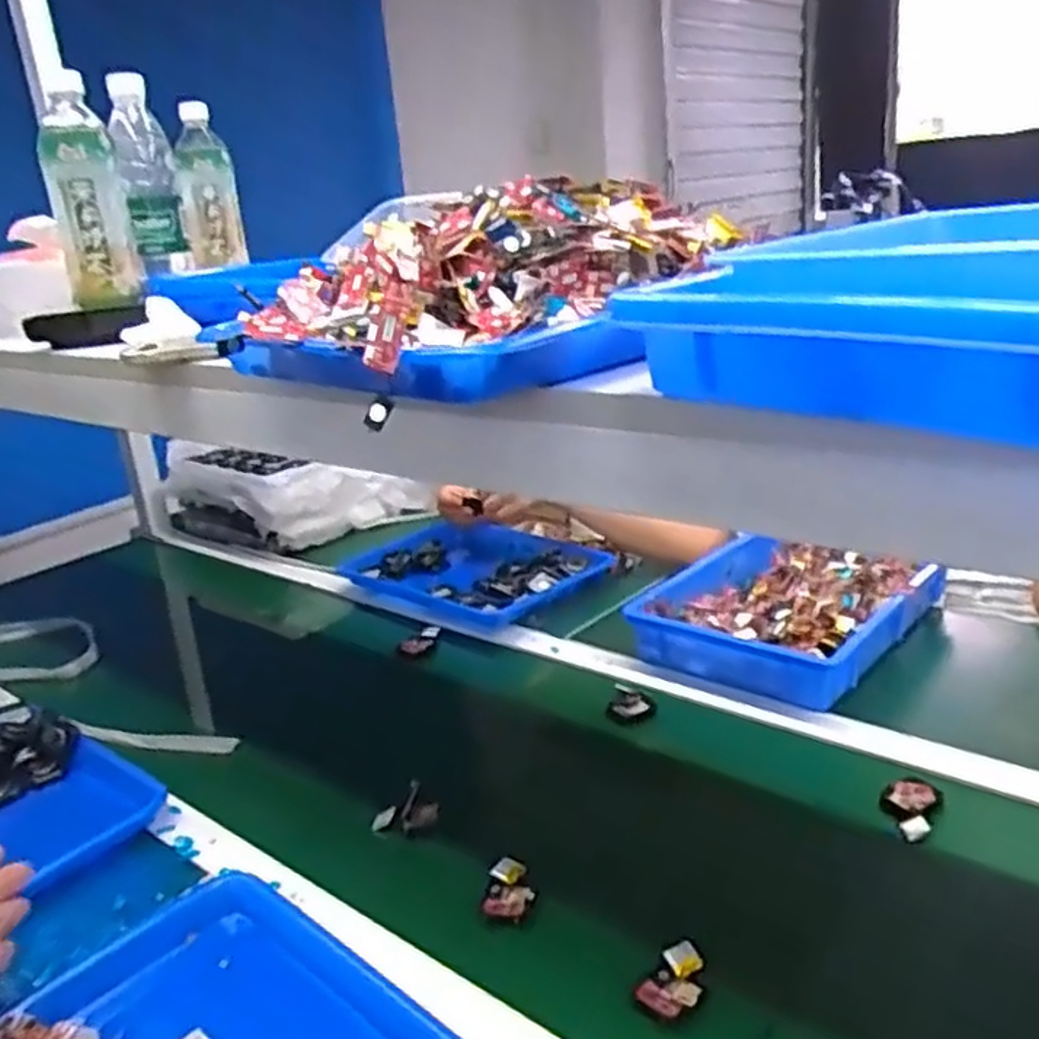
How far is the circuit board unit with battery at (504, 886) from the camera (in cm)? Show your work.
Opposite edges: (508, 856), (508, 924)
Actual span: about 5.2 cm
Apparent span = 924 - 856 = 68 px
Focal length: about 930 px
Depth = focal length * actual span / apparent span = 930 * 5.2 / 68 = 71.1 cm
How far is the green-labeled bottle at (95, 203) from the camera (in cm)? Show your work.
Opposite edges: (58, 69), (116, 306)
Actual span: about 21.3 cm
Apparent span = sqrt((116 - 58)^2 + (306 - 69)^2) = 244 px
Depth = focal length * actual span / apparent span = 930 * 21.3 / 244 = 81.2 cm
